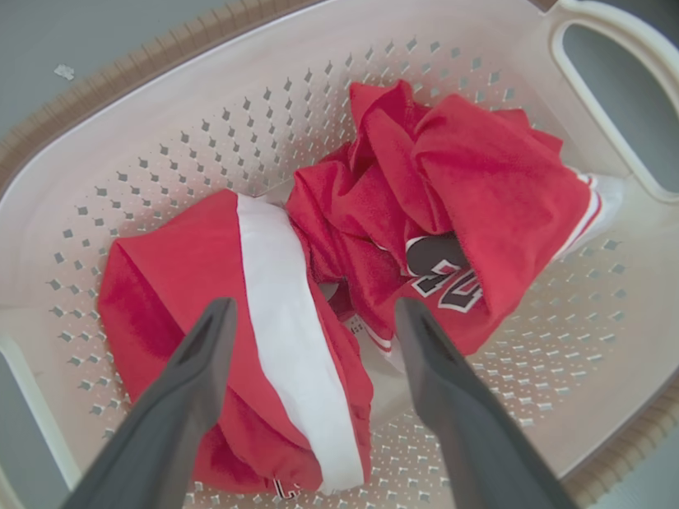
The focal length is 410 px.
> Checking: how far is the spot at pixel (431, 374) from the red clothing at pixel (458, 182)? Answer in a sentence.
The distance from the spot at pixel (431, 374) to the red clothing at pixel (458, 182) is 11.5 cm.
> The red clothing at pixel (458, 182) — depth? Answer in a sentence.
The range from the camera to the red clothing at pixel (458, 182) is 17.5 cm.
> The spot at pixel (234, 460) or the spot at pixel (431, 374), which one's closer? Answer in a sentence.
Measured from the camera, the closer of the spot at pixel (431, 374) and the spot at pixel (234, 460) is the spot at pixel (431, 374).
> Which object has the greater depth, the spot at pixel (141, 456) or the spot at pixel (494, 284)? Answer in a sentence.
For the spot at pixel (141, 456) versus the spot at pixel (494, 284), the deeper object is the spot at pixel (494, 284).
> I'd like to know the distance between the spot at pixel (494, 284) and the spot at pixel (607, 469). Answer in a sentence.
The 3D distance between the spot at pixel (494, 284) and the spot at pixel (607, 469) comes to 8.2 cm.
